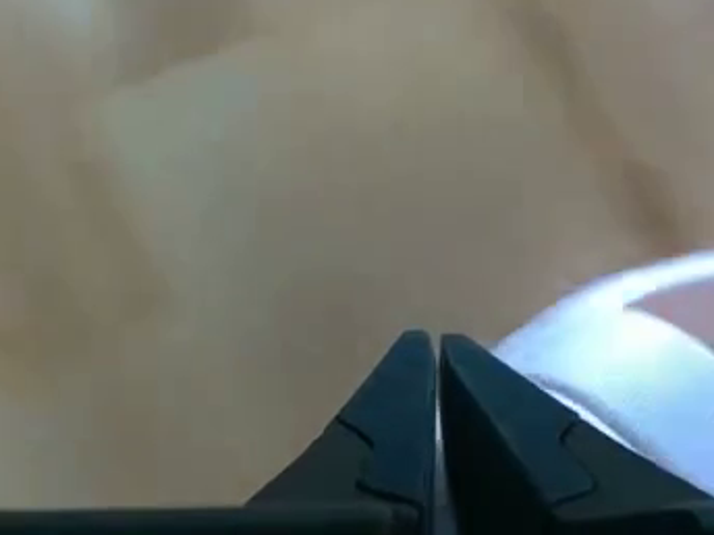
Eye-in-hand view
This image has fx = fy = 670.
If you stretched a string from the surface at (x=133, y=195) straight to the surface at (x=183, y=287), how long would it be?
A: 1 in B: 2 in
=> A
Range to the surface at (x=314, y=183)? Round it.
=> 6 in
What's the camera depth reading for the surface at (x=710, y=73)?
A: 1 in B: 4 in C: 6 in D: 2 in
=> C
The surface at (x=167, y=69) to the surface at (x=320, y=229), how far? Round it.
=> 2 in
